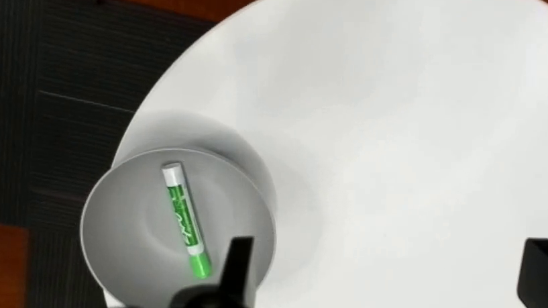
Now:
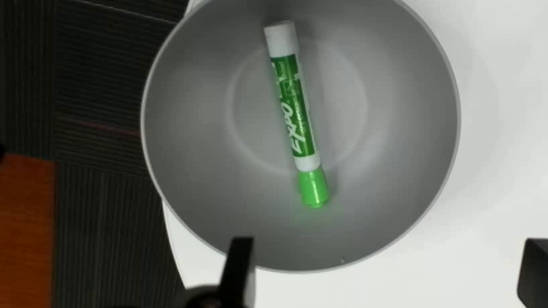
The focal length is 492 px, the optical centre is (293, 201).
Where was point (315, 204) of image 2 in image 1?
[202, 276]
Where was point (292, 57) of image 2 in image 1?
[180, 186]
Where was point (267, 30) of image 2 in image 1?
[163, 171]
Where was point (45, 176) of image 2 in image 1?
[20, 242]
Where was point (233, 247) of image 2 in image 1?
on the gripper
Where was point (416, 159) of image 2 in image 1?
[261, 248]
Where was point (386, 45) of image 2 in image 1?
[237, 179]
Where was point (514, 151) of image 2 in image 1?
[337, 239]
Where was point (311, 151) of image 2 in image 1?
[196, 242]
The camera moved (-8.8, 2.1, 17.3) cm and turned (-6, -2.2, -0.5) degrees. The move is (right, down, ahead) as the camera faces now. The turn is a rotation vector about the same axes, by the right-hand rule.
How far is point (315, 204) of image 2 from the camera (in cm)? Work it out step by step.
Same point in image 1: (202, 276)
Lens distortion: small
Corrected for the turn = (202, 276) rotated by (6, 2.2, 0.5) degrees = (222, 223)
Shift in x = 222 - 315 = -93 px
Pixels from centre = 222 - 293 = -71 px
Depth = (focal length · move right - pixels from centre · move ahead) / shift = (492 · (-8.8) - (-71) · 17.3) / (-93) = (-4329.6 - (-1228.3)) / (-93) = -3101.3 / (-93) = 33.3 cm
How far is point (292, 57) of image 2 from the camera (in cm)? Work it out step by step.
Same point in image 1: (180, 186)
Lens distortion: small
Corrected for the turn = (180, 186) rotated by (6, 2.2, 0.5) degrees = (199, 133)
Shift in x = 199 - 292 = -93 px
Pixels from centre = 199 - 293 = -94 px
Depth = (focal length · move right - pixels from centre · move ahead) / shift = (492 · (-8.8) - (-94) · 17.3) / (-93) = (-4329.6 - (-1626.2)) / (-93) = -2703.4 / (-93) = 29.1 cm
